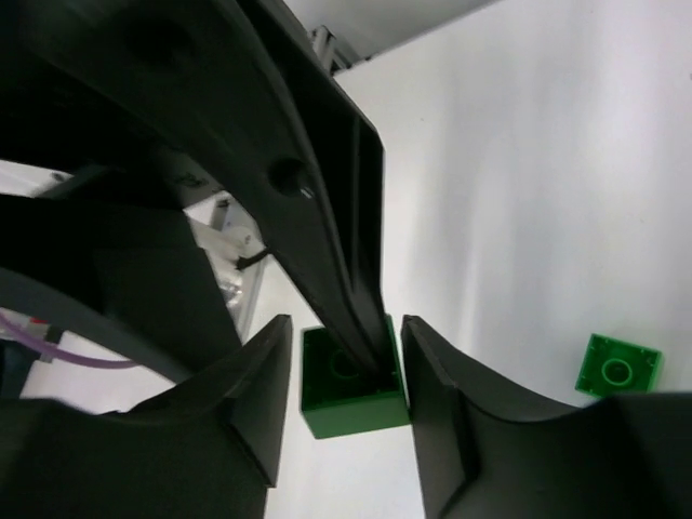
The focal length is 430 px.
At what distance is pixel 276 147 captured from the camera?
0.08 metres

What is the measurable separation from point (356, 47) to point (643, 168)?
442mm

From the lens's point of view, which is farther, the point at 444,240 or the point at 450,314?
the point at 444,240

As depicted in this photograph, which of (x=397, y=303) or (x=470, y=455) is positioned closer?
(x=470, y=455)

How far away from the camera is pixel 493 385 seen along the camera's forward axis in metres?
0.09

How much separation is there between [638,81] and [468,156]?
120 millimetres

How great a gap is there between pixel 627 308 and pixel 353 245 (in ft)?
0.64

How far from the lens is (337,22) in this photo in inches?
21.72

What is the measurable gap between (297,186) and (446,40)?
0.39 m

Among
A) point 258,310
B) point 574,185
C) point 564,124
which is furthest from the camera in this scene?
point 258,310

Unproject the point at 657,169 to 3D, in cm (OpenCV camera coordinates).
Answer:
(18.2, -5.7, 25.2)

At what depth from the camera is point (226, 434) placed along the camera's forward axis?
0.227ft

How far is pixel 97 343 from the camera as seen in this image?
4.61 inches

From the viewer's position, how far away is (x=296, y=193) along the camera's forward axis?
0.09 m

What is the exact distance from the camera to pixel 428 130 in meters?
0.38

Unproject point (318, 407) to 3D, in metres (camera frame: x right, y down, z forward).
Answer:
(-0.010, 0.041, 0.123)

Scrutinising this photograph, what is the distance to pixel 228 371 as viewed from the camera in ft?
0.31

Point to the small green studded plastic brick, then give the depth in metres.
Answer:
[346, 395], 0.128 metres
